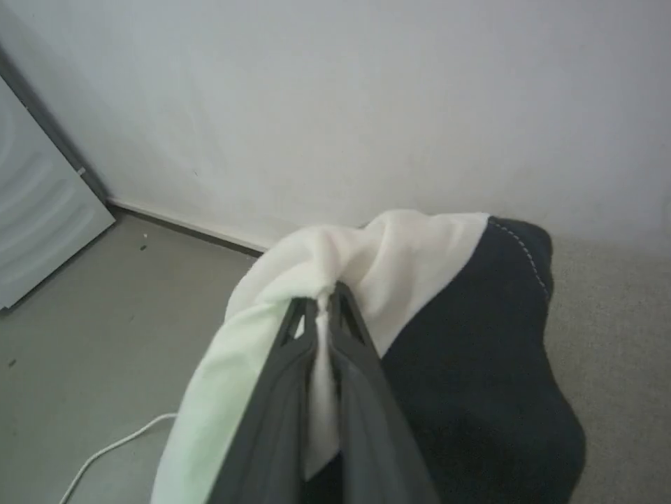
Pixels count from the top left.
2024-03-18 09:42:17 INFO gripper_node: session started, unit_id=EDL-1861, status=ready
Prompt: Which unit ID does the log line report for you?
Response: The log line reports the unit ID EDL-1861.

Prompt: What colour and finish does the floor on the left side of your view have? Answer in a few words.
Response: Plain, smooth grey

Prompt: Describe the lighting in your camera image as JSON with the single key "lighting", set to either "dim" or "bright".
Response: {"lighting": "dim"}

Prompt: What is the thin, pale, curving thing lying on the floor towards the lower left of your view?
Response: It looks like a white cable or cord.

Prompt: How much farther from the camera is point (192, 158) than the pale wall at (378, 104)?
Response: 33.4 cm

